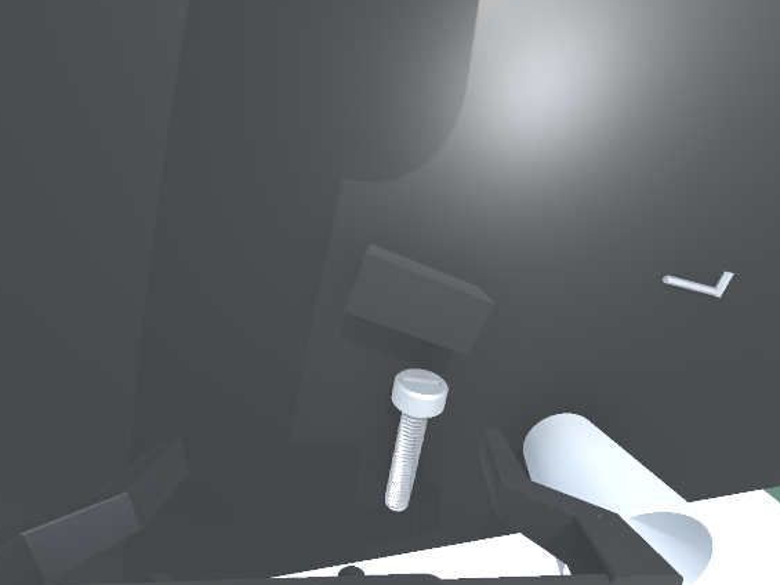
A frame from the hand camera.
**Q: in the gripper's frame, how should the end effector translate to align with the surface at (51, 284) (inches)?**
6.2 inches left; 1.8 inches up

**how far left-right is the hex key relative to the hand
Use inches.**
7.5 inches right

**how far is the hex key off the gripper line vertically in the hand cam
Use inches.**
1.7 inches up

**Which is closer to the gripper's fingertips, the cup or the bolt?**
the bolt

**Need depth of the hex key from the camera. Use inches.**
7.3 inches

**Work out how far the surface at (365, 479) is from the camera's viewpoint. Use inches.**
8.9 inches

**Is the surface at (334, 425) within a radius of 3 inches around the gripper fingertips? Write 1 for yes and 0 for no.**
0

**what's the forward distance to the surface at (51, 284) from the fingertips along the tool axis
Use inches.**
2.8 inches

